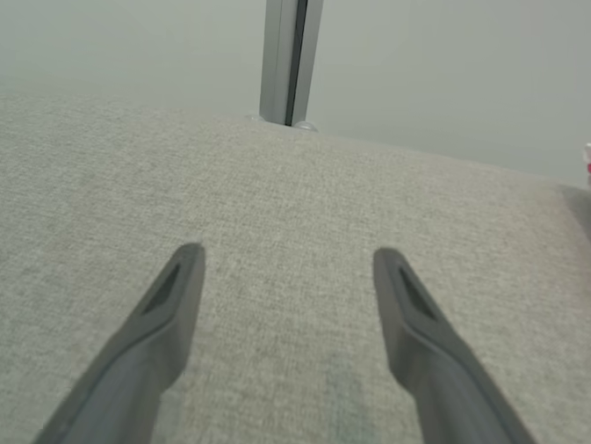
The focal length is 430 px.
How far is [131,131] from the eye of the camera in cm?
23.4

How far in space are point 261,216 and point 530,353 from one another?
0.108 meters

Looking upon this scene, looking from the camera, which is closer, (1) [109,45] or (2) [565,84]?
(2) [565,84]

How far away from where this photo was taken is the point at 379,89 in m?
0.532

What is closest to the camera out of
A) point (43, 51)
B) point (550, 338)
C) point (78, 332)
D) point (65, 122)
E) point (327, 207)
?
point (78, 332)

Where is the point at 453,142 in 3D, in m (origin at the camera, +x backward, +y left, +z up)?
(-0.548, -0.200, 0.101)

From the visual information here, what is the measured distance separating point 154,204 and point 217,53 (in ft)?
1.386

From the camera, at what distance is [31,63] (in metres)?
0.602

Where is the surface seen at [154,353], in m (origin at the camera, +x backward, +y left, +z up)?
(-0.076, 0.025, -0.024)

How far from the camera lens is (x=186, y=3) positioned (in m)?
0.515

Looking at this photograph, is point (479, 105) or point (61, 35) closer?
point (479, 105)

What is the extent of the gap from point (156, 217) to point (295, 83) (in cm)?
43.2

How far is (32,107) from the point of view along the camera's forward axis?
0.248 meters

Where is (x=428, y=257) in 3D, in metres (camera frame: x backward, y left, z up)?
(-0.170, -0.053, -0.014)

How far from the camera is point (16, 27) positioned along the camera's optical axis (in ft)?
1.890

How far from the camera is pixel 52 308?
0.125 m

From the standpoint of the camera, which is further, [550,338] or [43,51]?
[43,51]

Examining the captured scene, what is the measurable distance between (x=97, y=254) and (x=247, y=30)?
445mm

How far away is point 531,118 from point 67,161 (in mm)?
507

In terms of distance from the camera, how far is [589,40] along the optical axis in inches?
17.88

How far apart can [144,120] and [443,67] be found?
0.381m

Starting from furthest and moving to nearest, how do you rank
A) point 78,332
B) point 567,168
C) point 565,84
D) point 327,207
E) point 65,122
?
point 567,168 > point 565,84 > point 65,122 > point 327,207 > point 78,332

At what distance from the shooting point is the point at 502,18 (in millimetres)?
463
